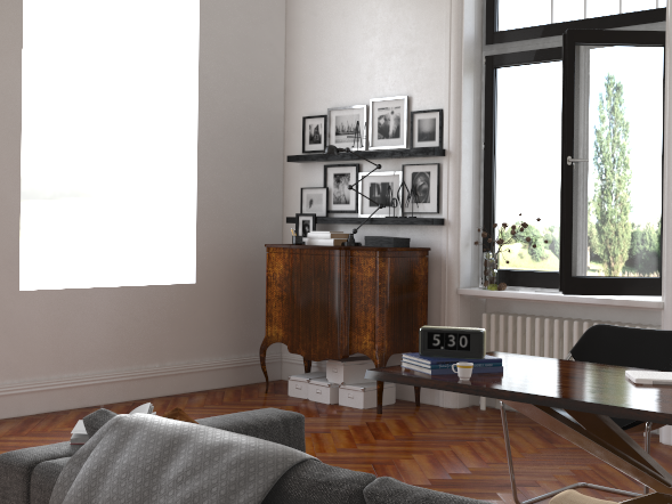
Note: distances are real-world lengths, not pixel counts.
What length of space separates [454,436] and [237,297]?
99.3 inches

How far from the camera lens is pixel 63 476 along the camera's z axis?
9.39ft

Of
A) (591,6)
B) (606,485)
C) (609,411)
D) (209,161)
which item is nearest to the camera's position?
(609,411)

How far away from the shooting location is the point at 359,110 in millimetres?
8261

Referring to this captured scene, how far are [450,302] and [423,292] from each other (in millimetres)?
208

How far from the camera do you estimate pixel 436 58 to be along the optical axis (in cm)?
781

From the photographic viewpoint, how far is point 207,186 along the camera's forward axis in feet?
26.9

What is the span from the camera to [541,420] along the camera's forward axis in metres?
4.19

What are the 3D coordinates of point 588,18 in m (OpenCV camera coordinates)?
(1.77, -1.65, 7.28)

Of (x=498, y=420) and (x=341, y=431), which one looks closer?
(x=341, y=431)

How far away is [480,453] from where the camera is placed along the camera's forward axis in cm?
625

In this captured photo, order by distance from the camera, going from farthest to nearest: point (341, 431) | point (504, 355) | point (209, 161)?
point (209, 161) → point (341, 431) → point (504, 355)

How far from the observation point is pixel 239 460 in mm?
2572

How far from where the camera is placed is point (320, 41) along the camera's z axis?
8.58 meters

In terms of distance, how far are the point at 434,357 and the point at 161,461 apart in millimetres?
1888

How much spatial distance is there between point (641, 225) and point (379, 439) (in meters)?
2.25

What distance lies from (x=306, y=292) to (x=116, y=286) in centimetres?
144

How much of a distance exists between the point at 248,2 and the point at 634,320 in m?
4.01

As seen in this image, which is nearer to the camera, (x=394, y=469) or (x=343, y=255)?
(x=394, y=469)

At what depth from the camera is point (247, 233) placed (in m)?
8.56

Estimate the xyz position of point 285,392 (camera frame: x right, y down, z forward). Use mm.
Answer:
(-410, 1141, 8223)

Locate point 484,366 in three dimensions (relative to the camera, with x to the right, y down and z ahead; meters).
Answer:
(0.62, 0.48, 4.35)
